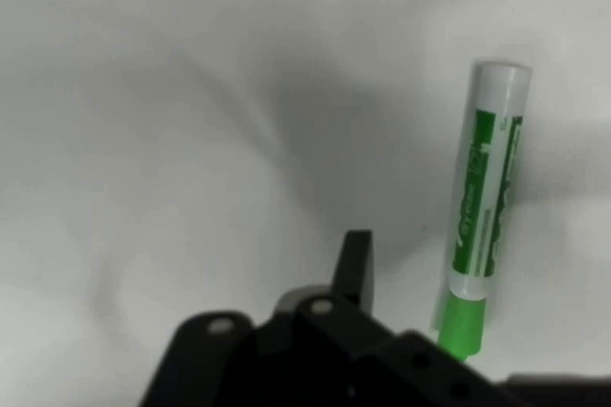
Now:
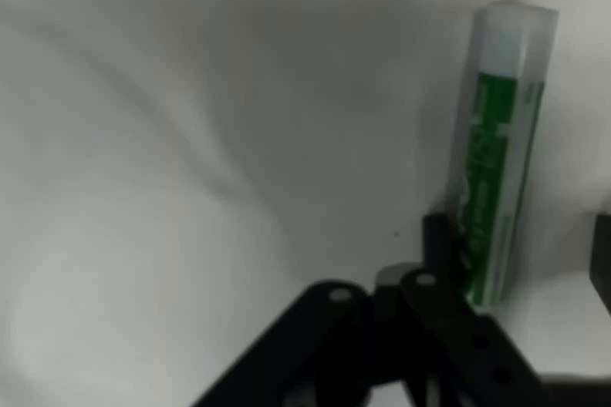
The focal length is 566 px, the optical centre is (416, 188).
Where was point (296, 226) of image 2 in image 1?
[348, 214]
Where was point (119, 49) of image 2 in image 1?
[230, 89]
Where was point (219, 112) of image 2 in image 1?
[297, 133]
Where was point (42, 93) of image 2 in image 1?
[175, 119]
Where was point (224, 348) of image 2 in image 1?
hidden
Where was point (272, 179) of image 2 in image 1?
[332, 180]
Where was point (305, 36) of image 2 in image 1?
[358, 81]
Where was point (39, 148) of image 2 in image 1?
[170, 157]
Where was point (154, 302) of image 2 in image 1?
[243, 270]
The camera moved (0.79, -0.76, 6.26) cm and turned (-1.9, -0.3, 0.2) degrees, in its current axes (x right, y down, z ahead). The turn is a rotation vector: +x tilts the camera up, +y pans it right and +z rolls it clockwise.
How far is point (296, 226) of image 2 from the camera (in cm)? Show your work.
In image 1: (348, 214)
Lens distortion: small
Corrected for the turn = (348, 214) rotated by (1.9, 0.3, -0.2) degrees = (351, 195)
Parallax in x = 351 − 296 = 55 px
Pixels from centre = 351 − 416 = -65 px
Depth = (focal length × move right − pixels from centre × move ahead) / parallax = (566 × 0.79 − (-65) × 6.26) / 55 = (447.14 − (-406.9)) / 55 = 854.04 / 55 = 15.5 cm
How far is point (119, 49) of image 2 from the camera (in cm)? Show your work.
In image 1: (230, 89)
Lens distortion: small
Corrected for the turn = (230, 89) rotated by (1.9, 0.3, -0.2) degrees = (232, 70)
Parallax in x = 232 − 119 = 113 px
Pixels from centre = 232 − 416 = -184 px
Depth = (focal length × move right − pixels from centre × move ahead) / parallax = (566 × 0.79 − (-184) × 6.26) / 113 = (447.14 − (-1151.84)) / 113 = 1598.98 / 113 = 14.2 cm
